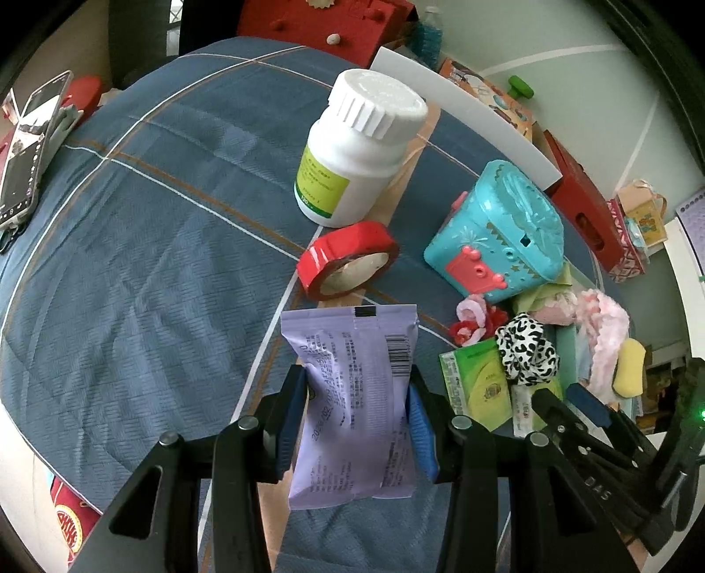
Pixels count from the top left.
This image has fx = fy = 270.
What's the depth to pixel (x=401, y=388) (centimetres)? Just the number.
10.2
For pixel (x=272, y=114) and pixel (x=513, y=253), how much farther from the camera is the first (centimetres)? Just the number.
5.7
Checking: how far is pixel (x=384, y=427) from my camera right now (centimetres)? Just the number.
9.7
So how far away from us is pixel (x=194, y=337) in this picture (centimetres)? Just the number.
13.3
